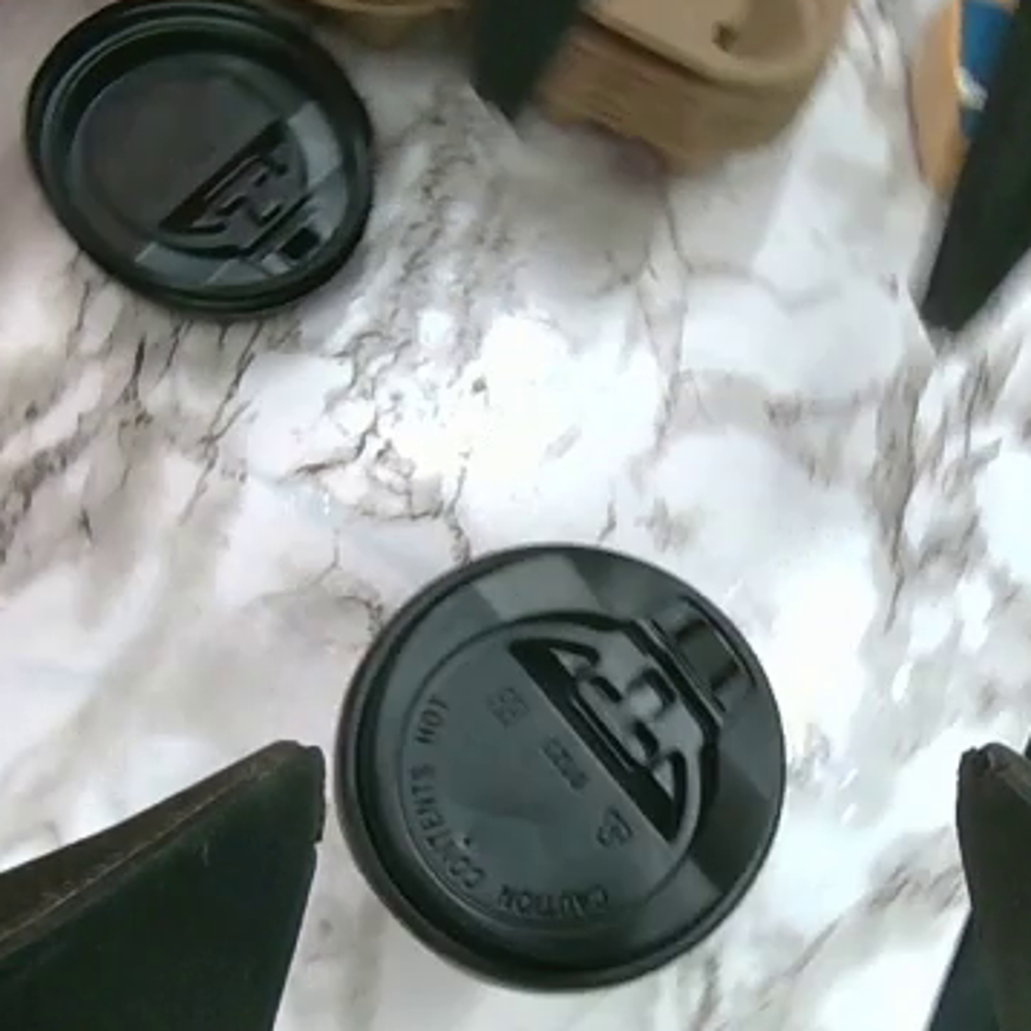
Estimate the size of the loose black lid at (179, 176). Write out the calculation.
Physical size ≈ 9.1 cm
Edge pixels: (102, 263), (306, 36)
Size in pixels = √((306 - 102)² + (263 - 36)²) = 305 px
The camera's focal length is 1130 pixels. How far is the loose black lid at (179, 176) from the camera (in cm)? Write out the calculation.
Distance from the camera = focal length × physical size / size in pixels = 1130 × 9.1 / 305 = 33.7 cm
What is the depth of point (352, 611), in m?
0.329
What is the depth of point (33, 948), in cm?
8.5
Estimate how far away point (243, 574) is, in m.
0.323
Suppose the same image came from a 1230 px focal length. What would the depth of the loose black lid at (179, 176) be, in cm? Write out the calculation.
Distance from the camera = focal length × physical size / size in pixels = 1230 × 9.1 / 305 = 36.7 cm
